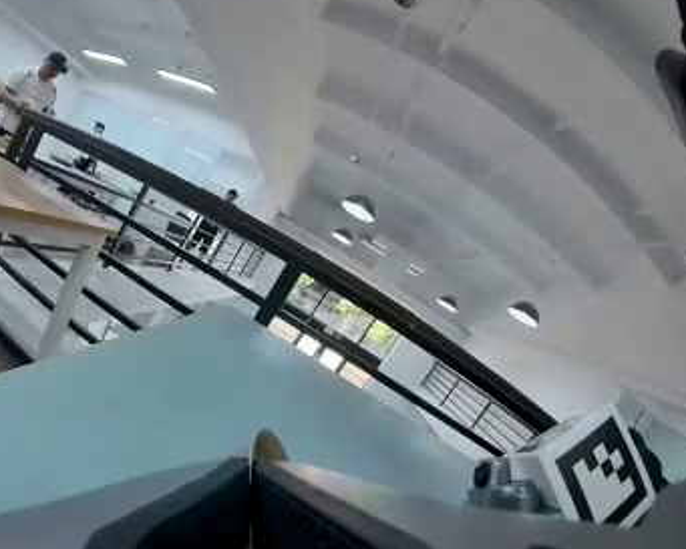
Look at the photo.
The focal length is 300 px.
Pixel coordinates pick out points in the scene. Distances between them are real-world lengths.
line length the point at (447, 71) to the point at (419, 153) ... 162.9 centimetres
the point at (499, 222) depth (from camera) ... 532.0 centimetres
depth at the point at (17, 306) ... 92.8 centimetres
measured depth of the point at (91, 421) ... 15.6 centimetres
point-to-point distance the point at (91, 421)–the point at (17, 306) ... 157.8 centimetres
